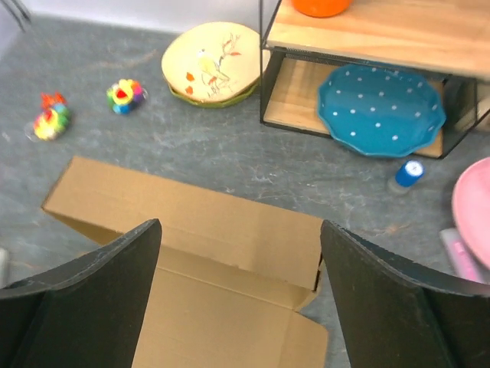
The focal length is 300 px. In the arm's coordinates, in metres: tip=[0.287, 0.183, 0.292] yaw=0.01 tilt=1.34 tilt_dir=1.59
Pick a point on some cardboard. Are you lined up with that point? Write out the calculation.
Cardboard: pixel (215, 277)
Spot straight below the gripper: (244, 269)
Offset right in the picture ≈ -0.044 m
Offset up in the picture ≈ 0.025 m, after correcting for the viewing angle (in raw pixels, the point is below the landing spot)
Picture right, in the arm's axes = (cos(yaw), sin(yaw)) = (cos(0.01), sin(0.01)) = (1.000, 0.010)
Picture up, in the arm's axes = (-sin(yaw), cos(yaw)) = (-0.010, 1.000)
Move = offset right · picture right + offset up · picture up = -0.044 · (1.000, 0.010) + 0.025 · (-0.010, 1.000) = (-0.044, 0.025) m
Goal = tip + move = (0.287, 0.183) + (-0.044, 0.025) = (0.243, 0.208) m
Distance to move = √((-0.044)² + 0.025²) = 0.051 m
Lined up (within 0.02 m)? 0.051 ≥ 0.02, so no
